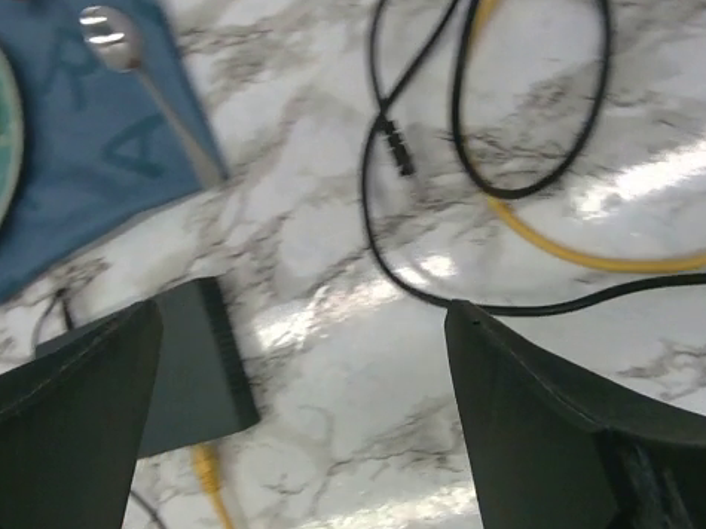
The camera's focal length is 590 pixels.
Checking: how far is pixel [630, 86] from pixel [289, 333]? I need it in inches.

9.3 inches

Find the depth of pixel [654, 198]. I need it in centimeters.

29.3 centimeters

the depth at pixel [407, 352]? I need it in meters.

0.342 meters

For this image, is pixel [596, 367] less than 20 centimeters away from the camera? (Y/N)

N

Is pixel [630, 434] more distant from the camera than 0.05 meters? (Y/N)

Y

